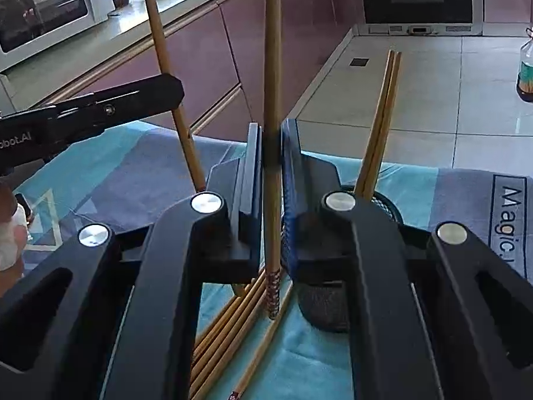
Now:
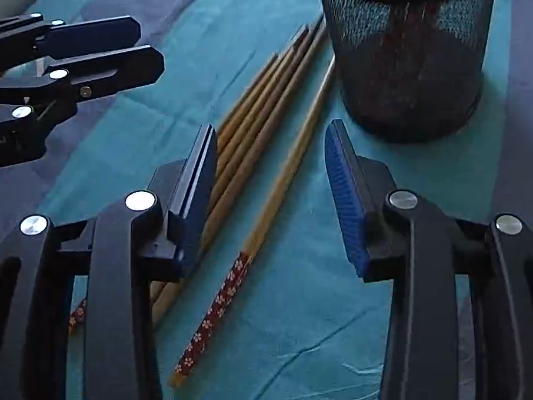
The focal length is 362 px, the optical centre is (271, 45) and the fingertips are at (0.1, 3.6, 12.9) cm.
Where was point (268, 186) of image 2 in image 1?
[241, 369]
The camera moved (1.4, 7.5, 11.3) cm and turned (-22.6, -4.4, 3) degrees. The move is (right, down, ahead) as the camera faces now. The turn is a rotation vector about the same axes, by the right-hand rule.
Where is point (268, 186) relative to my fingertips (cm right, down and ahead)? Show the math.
Same point in image 1: (241, 369)
Lens distortion: too large to triangulate
Depth by eye ≈ 17.8 cm
Right of the camera ≈ -0.2 cm
Down from the camera ≈ 7.3 cm
From the fingertips = (right, down, depth) − fingertips = (-0.2, 7.3, 17.8) − (0.1, 3.6, 12.9) = (-0.3, 3.7, 4.9) cm
Would the fingertips close on that exact spot? no
